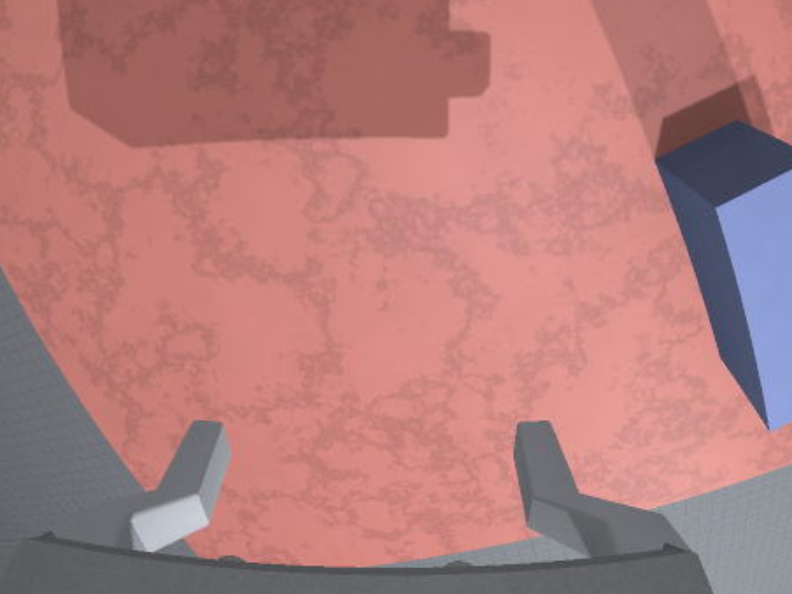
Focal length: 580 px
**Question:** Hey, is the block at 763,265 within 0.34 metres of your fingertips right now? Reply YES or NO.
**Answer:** YES

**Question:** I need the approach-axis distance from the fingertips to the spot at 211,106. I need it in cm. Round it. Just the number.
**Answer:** 17

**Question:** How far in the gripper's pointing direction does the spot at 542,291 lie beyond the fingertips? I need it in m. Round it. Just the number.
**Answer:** 0.17

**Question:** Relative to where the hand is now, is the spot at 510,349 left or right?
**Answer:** right

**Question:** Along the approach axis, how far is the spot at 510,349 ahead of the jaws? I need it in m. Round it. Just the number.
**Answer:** 0.17

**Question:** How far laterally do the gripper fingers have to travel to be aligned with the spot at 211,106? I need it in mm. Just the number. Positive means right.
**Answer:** -87

